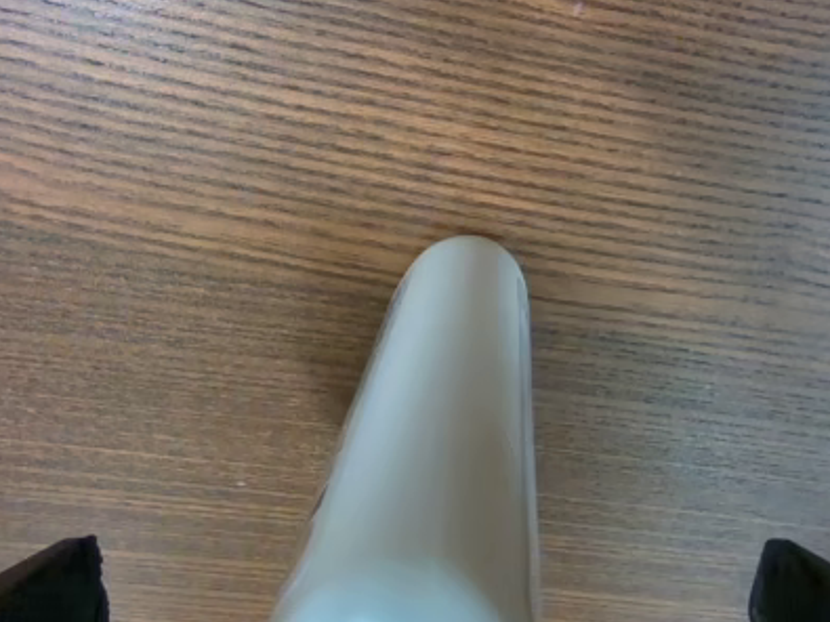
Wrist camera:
Determine whether the white bottle at (404, 616) is within 1.9 cm of the end-effector fingertips. Answer yes or no.
Answer: no
